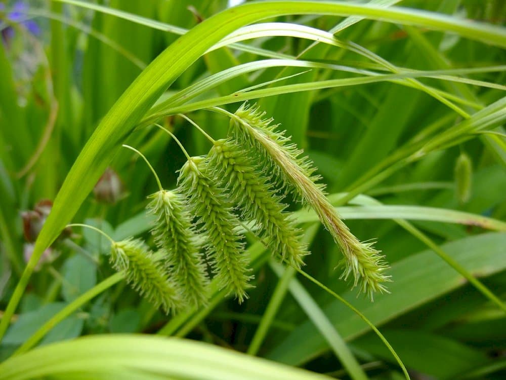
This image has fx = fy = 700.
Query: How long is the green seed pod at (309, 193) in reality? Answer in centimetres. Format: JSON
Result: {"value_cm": 6.1}
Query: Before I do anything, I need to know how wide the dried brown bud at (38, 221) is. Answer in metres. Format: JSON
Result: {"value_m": 0.017}
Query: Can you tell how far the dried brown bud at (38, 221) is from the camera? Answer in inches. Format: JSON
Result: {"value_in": 10.5}
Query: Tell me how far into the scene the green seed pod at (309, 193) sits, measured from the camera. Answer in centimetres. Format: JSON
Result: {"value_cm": 17.9}
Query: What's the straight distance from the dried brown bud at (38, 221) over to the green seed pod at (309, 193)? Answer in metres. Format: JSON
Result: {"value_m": 0.130}
